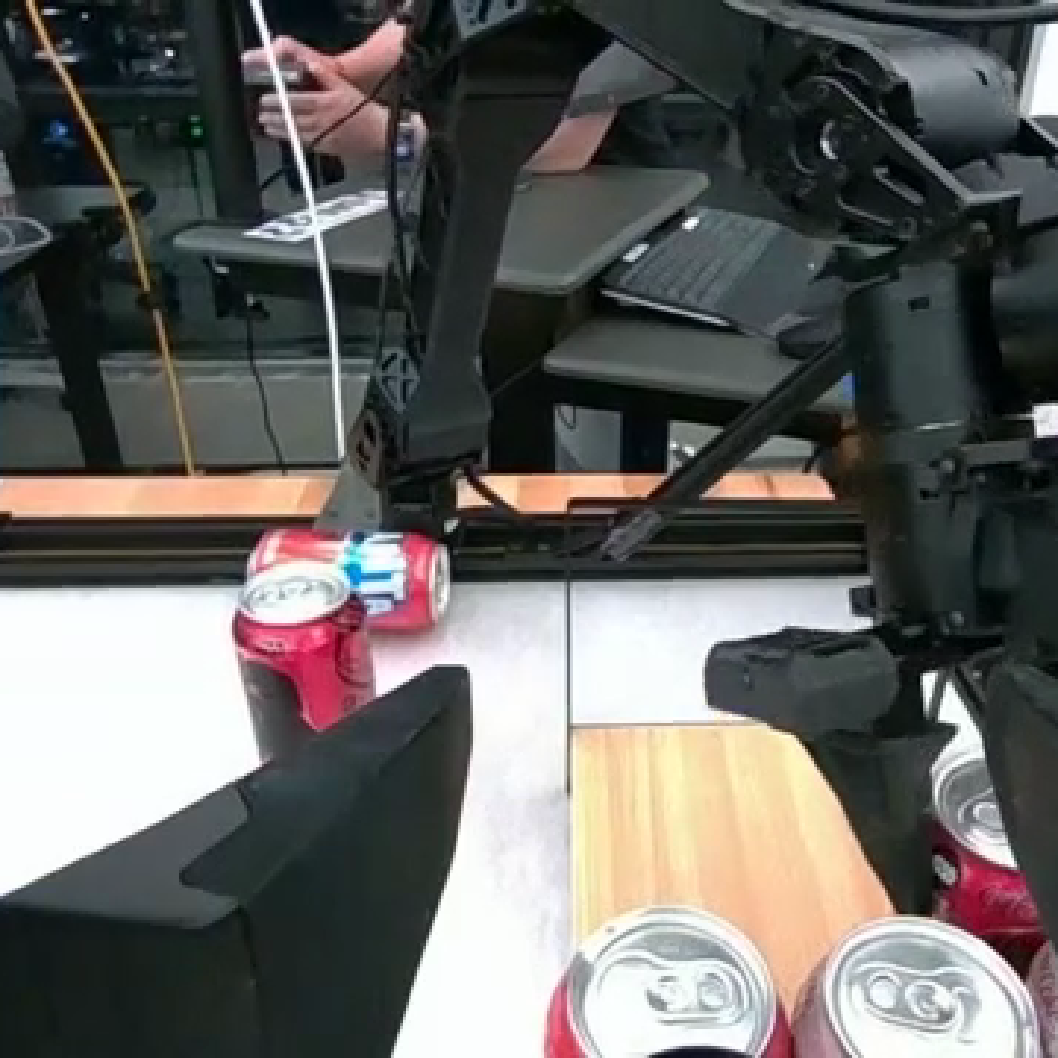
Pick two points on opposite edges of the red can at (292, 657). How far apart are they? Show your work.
True size ≈ 5.9 cm
Endpoints: (243, 668), (367, 643)
Apparent size = √((367 - 243)² + (668 - 643)²) = 126 px
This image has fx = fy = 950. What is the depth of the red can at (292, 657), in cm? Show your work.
Depth = focal length × true size / apparent size = 950 × 5.9 / 126 = 44.5 cm
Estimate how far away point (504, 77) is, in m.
0.462
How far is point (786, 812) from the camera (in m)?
0.462
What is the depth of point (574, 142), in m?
1.353
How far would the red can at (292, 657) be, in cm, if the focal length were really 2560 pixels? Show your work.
Depth = focal length × true size / apparent size = 2560 × 5.9 / 126 = 119.9 cm
